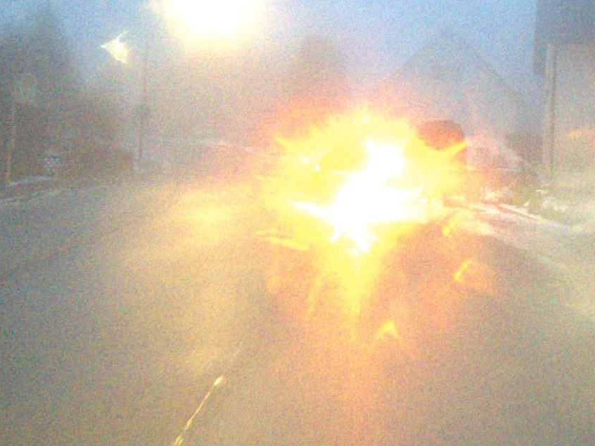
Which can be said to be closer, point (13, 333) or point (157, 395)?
point (157, 395)

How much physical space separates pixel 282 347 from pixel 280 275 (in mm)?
5663

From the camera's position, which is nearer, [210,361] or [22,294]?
[210,361]

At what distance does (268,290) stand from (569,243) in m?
7.99

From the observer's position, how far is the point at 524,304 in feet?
39.9

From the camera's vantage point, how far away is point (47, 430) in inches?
269

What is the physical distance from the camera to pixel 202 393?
7.69m

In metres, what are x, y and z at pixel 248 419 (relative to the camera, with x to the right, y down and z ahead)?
(-0.28, 1.12, 7.02)

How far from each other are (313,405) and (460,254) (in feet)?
35.5

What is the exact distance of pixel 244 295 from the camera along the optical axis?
12922mm

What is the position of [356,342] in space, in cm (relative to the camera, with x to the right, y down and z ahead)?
(50, 97, 977)

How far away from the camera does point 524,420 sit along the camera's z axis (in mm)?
6898

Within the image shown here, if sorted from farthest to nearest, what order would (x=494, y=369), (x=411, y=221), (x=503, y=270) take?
(x=411, y=221)
(x=503, y=270)
(x=494, y=369)

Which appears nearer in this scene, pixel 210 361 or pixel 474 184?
pixel 210 361

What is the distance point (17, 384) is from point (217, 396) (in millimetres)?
1578

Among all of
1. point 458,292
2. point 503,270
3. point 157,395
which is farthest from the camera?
point 503,270

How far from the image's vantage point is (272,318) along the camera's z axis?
11.2 meters

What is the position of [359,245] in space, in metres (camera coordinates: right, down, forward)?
(1.12, 0.39, 20.88)

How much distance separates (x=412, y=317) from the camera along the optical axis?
11142mm

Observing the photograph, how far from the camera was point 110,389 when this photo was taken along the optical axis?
26.0 ft

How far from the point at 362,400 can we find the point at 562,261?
9.37m

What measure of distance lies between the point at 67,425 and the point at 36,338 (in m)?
3.32

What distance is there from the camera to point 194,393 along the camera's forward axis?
7.70 meters
